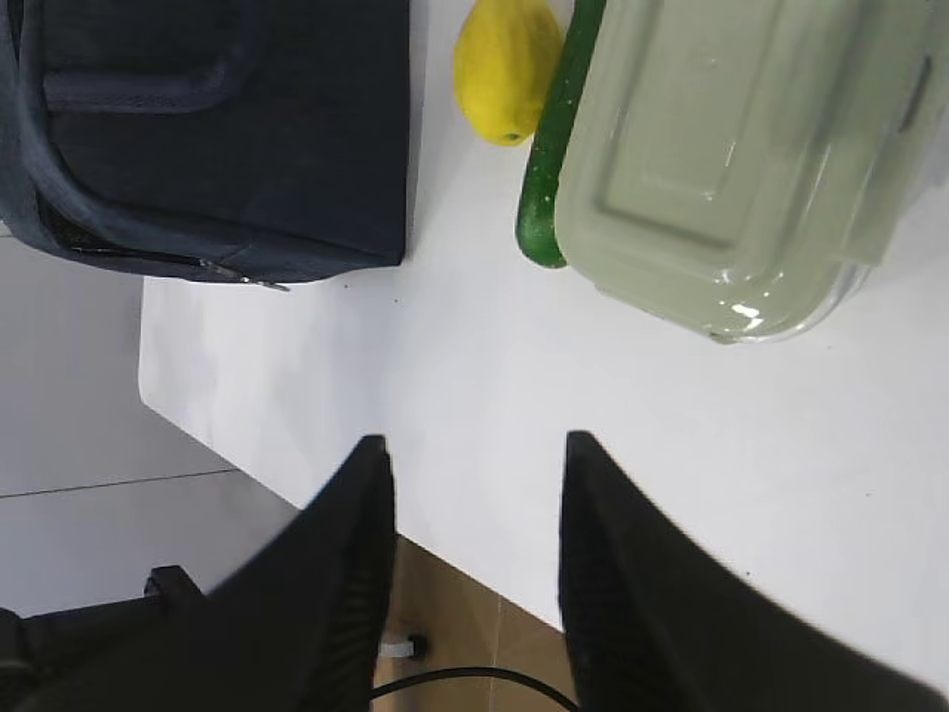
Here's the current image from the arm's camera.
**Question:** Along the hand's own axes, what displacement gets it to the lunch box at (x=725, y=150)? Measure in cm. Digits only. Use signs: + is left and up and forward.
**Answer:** (-7.2, 3.5, 10.2)

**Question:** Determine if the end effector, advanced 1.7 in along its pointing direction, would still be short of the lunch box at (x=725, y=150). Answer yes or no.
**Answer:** Yes

